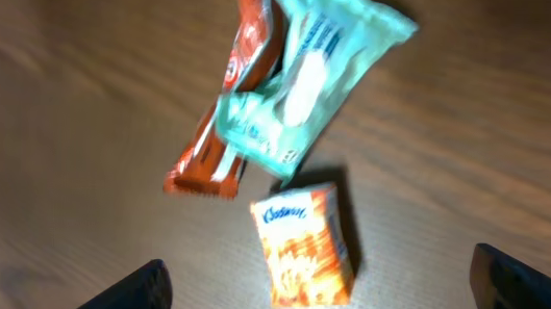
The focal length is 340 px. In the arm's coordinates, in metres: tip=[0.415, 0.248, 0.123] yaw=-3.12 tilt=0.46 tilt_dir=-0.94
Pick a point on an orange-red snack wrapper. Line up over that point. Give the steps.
Orange-red snack wrapper: at (296, 216)
Going straight down, the gripper lands at: (366, 200)
Offset right in the picture ≈ -0.038 m
Offset up in the picture ≈ -0.005 m
Picture right, in the arm's axes = (cos(yaw), sin(yaw)) = (cos(-3.12), sin(-3.12)) = (-1.000, -0.022)
Picture up, in the arm's axes = (-sin(yaw), cos(yaw)) = (0.022, -1.000)
Move = offset right × picture right + offset up × picture up = -0.038 × (-1.000, -0.022) + (-0.005) × (0.022, -1.000) = (0.038, 0.006) m
New position = tip + move = (0.415, 0.248) + (0.038, 0.006) = (0.453, 0.254) m
Distance to move = √(0.038² + 0.006²) = 0.038 m
Lined up already (within 0.02 m)? 0.038 ≥ 0.02, so no
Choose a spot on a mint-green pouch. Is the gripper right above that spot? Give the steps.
Mint-green pouch: at (347, 28)
Going straight down, the gripper lands at: (366, 200)
Offset right in the picture ≈ -0.007 m
Offset up in the picture ≈ 0.099 m
Picture right, in the arm's axes = (cos(yaw), sin(yaw)) = (cos(-3.12), sin(-3.12)) = (-1.000, -0.022)
Picture up, in the arm's axes = (-sin(yaw), cos(yaw)) = (0.022, -1.000)
Move = offset right × picture right + offset up × picture up = -0.007 × (-1.000, -0.022) + 0.099 × (0.022, -1.000) = (0.009, -0.099) m
New position = tip + move = (0.415, 0.248) + (0.009, -0.099) = (0.424, 0.149) m
Distance to move = √(0.009² + (-0.099)²) = 0.099 m
Lined up (within 0.02 m)? 0.099 ≥ 0.02, so no
